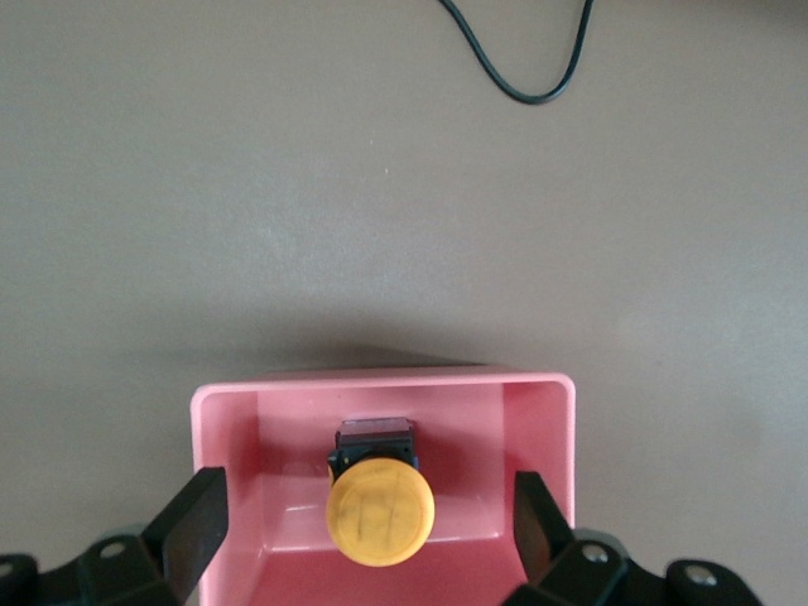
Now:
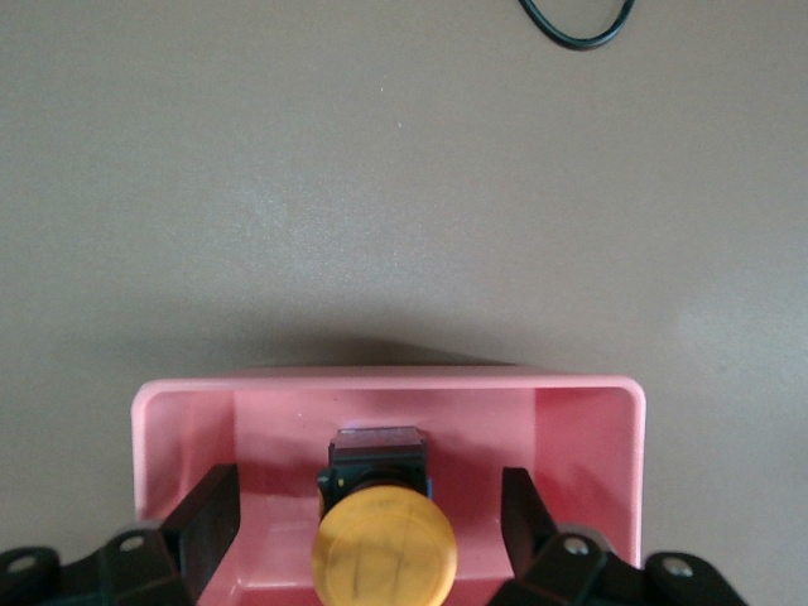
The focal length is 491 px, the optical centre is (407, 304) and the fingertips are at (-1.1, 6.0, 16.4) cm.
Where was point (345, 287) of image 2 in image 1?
[344, 304]
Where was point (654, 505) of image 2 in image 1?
[602, 477]
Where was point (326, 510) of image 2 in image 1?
[335, 478]
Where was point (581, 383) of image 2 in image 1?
[526, 378]
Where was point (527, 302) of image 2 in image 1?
[495, 312]
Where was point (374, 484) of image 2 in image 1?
[372, 457]
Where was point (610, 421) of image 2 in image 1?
[551, 407]
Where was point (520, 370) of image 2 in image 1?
[487, 368]
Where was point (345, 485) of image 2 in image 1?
[349, 461]
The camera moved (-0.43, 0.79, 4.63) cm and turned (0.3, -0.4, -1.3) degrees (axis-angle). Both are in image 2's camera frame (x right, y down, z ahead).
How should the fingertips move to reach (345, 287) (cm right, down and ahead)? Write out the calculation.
In image 1: (344, 304)
Lens distortion: small
Without the rotation = (344, 304) rotated by (-0.3, 0.4, 1.3) degrees = (347, 305)
Shift in y = 305 - 287 = 18 px
Pixels from centre = 305 - 304 = 1 px
Depth = (focal length × move down - pixels from centre × move ahead) / shift = (491 × 0.79 - 1 × 4.63) / 18 = (387.89 - 4.63) / 18 = 383.26 / 18 = 21.3 cm
Right of the camera = (x - centre x) × depth / focal length = (345 - 407) × 21.3 / 491 = -2.7 cm
Down from the camera = (y - centre y) × depth / focal length = (287 - 304) × 21.3 / 491 = -0.7 cm
From the fingertips = (right, down, depth) - fingertips = (-2.7, -0.7, 21.3) - (-1.1, 6.0, 16.4) = (-1.6, -6.7, 4.9) cm
Is that point where the fingertips would close? no
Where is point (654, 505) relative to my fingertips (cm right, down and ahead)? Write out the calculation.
In image 1: (602, 477)
Lens distortion: small
Without the rotation = (602, 477) rotated by (-0.3, 0.4, 1.3) degrees = (602, 485)
Shift in x = 602 - 654 = -52 px
Pixels from centre = 602 - 407 = 195 px
Depth = (focal length × move right - pixels from centre × move ahead) / shift = (491 × (-0.43) - 195 × 4.63) / (-52) = (-211.13 - 902.85) / (-52) = -1113.98 / (-52) = 21.4 cm
Right of the camera ≈ 11.0 cm
Down from the camera ≈ 8.8 cm
From the fingertips = (right, down, depth) - fingertips = (11.0, 8.8, 21.4) - (-1.1, 6.0, 16.4) = (12.1, 2.8, 5.0) cm
Is that point where the fingertips would close? no
